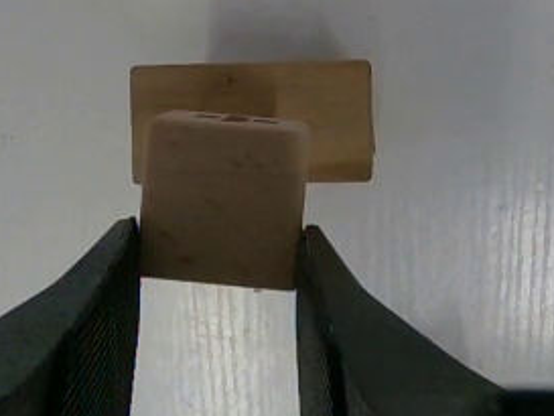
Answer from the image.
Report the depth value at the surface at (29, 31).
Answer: 0.296 metres.
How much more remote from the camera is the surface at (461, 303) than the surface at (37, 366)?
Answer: 0.220 metres.
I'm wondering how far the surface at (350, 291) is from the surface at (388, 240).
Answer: 0.192 metres.
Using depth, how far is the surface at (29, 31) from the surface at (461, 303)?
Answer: 0.193 metres.
